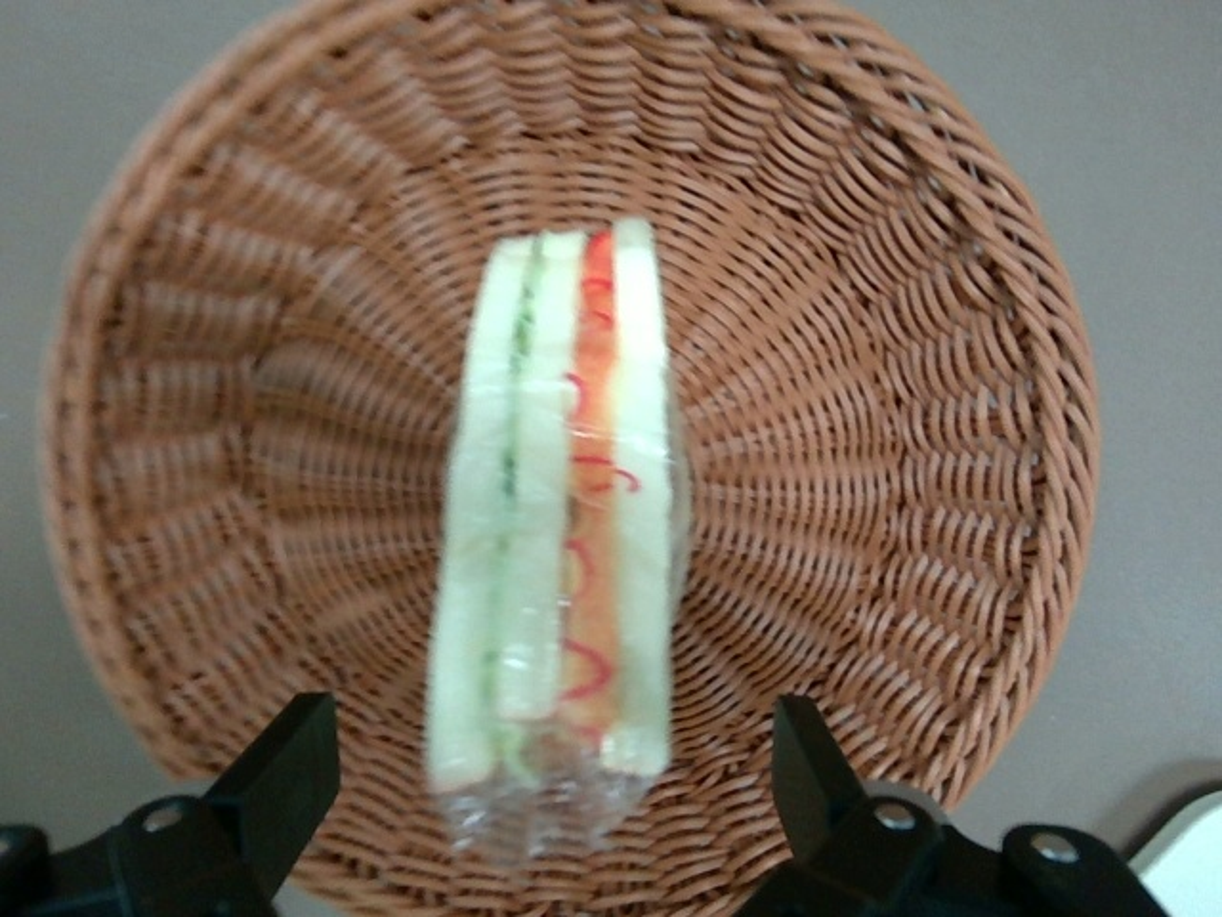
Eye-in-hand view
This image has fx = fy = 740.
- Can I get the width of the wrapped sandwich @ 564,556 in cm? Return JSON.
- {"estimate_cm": 5}
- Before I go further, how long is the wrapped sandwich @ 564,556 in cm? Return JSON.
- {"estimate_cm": 15}
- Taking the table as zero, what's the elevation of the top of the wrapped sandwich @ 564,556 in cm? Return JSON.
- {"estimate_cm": 12}
